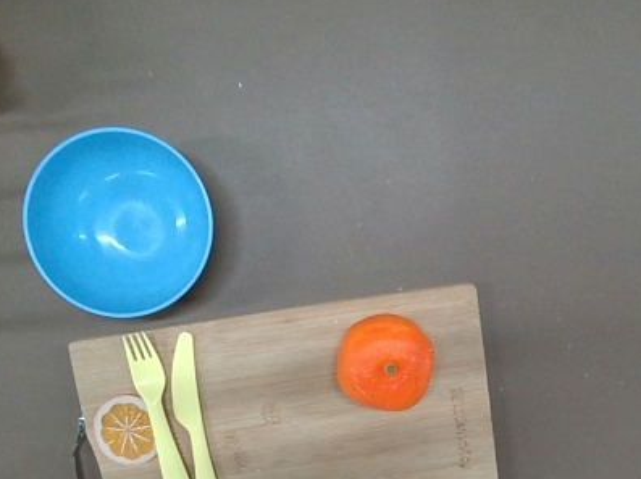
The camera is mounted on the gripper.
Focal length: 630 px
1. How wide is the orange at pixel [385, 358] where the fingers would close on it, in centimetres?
Close to 7.0 cm.
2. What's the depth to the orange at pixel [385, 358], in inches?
Around 17.6 in.
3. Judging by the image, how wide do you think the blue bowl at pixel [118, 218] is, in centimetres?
13.4 cm or so.
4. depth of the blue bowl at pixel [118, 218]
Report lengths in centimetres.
That's 48.3 cm.
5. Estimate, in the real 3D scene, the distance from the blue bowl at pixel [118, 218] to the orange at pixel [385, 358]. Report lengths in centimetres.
Best guess: 23.3 cm.
